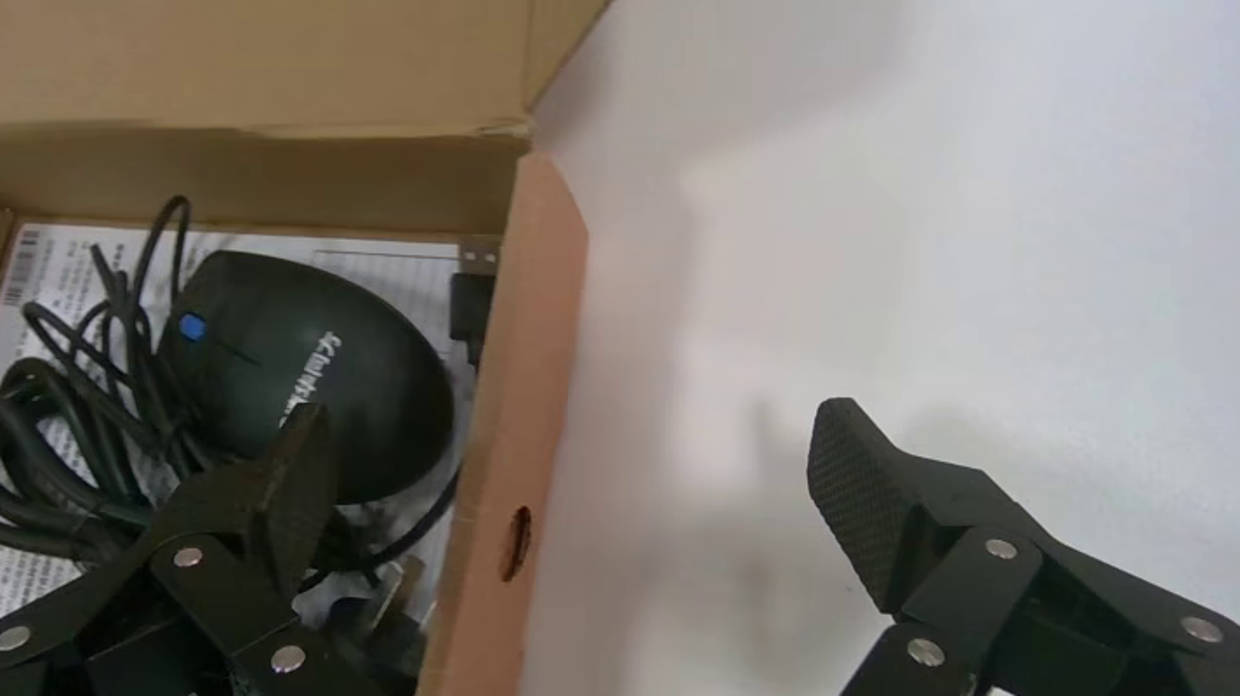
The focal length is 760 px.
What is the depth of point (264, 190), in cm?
22.4
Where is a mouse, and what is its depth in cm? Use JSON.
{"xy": [283, 337], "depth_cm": 20.1}
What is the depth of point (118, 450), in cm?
21.9
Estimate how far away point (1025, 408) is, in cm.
18.8
